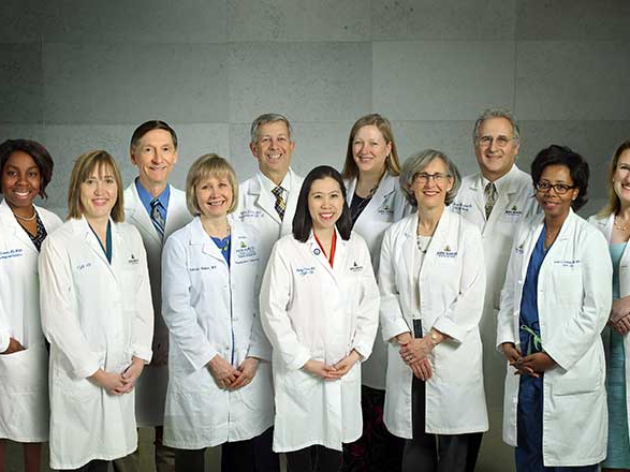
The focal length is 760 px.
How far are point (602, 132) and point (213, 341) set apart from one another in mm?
3710

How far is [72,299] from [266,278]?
0.78 meters

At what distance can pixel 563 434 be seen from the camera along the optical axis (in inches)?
124

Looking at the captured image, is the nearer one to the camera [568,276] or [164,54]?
[568,276]

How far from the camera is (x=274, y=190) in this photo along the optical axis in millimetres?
3785

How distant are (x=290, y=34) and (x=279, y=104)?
1.64 feet

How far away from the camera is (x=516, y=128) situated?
12.0 ft

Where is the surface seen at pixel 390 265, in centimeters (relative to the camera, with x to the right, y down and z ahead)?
(34, 13, 341)

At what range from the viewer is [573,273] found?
10.3ft

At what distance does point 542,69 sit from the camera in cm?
558

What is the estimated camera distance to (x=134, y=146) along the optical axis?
140 inches

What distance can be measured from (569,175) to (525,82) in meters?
2.62

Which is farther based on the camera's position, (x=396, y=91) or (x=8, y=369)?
(x=396, y=91)

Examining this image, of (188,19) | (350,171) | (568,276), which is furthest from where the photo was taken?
(188,19)

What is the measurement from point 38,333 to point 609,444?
99.8 inches

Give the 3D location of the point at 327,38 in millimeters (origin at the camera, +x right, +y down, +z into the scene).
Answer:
(93, -1428, 5507)

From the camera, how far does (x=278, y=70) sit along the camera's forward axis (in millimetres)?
5522

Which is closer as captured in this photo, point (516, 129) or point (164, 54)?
point (516, 129)

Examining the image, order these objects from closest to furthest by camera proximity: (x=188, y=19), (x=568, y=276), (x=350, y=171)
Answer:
(x=568, y=276) < (x=350, y=171) < (x=188, y=19)

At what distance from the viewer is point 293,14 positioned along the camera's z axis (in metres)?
5.49

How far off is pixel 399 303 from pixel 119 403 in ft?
4.14

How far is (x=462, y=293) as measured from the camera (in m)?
3.29

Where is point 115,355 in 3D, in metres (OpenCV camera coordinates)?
(-0.81, 0.49, 3.11)
